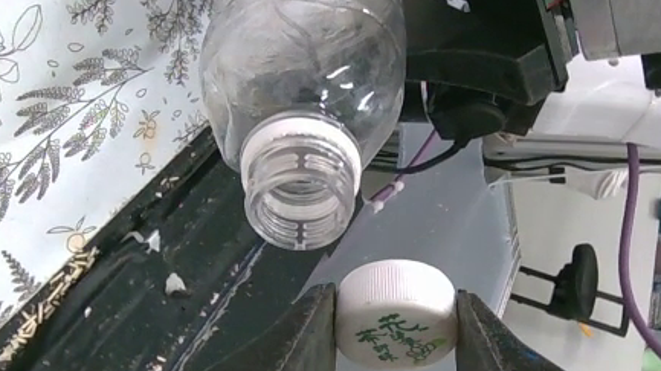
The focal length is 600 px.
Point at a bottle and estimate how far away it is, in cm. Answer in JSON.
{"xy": [303, 58], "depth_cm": 16.2}
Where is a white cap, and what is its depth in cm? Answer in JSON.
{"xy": [394, 303], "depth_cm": 12.9}
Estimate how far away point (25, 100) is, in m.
0.228
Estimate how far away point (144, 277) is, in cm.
29.5
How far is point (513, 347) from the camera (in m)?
0.104
